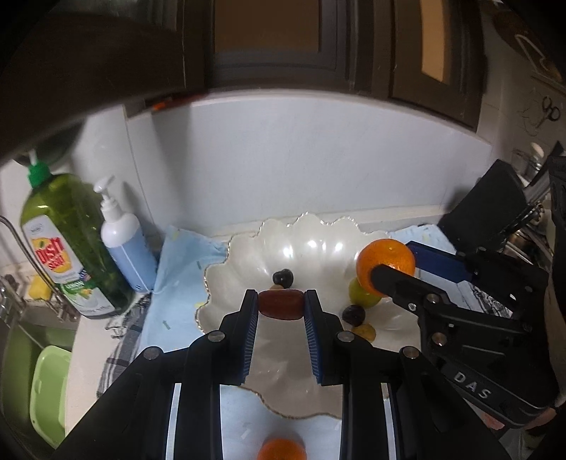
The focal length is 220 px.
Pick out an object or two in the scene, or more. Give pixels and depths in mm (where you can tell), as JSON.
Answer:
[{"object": "green dish soap bottle", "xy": [67, 245]}, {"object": "dark red jujube", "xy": [281, 304], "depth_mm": 117}, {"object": "green fruit", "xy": [363, 297]}, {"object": "white scalloped bowl", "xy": [318, 245], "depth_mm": 331}, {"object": "green tub", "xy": [46, 389]}, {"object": "white pump bottle", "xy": [121, 237], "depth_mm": 220}]

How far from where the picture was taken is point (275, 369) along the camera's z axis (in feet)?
0.68

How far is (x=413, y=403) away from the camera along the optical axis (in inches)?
1.65

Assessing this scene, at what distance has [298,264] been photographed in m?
0.33

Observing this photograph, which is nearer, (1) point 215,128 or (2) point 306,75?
(1) point 215,128

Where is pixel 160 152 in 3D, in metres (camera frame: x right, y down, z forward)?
(-0.155, -0.113, 0.232)

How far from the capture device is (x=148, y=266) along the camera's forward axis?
0.886 feet

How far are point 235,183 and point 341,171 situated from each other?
6.25 inches

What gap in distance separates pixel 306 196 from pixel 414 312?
0.26 meters

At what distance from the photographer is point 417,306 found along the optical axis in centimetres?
9.5

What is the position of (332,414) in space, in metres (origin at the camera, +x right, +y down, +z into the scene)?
(0.042, 0.141, 0.131)

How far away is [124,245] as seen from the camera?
0.22 m

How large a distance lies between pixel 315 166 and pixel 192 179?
173mm

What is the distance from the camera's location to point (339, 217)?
366mm

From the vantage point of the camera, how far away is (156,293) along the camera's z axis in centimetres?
28.0

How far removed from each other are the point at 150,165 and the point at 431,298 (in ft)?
1.04

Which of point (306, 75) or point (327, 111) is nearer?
point (327, 111)

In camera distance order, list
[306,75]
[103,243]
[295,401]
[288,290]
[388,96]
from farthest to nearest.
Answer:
[306,75] > [388,96] > [103,243] > [295,401] > [288,290]
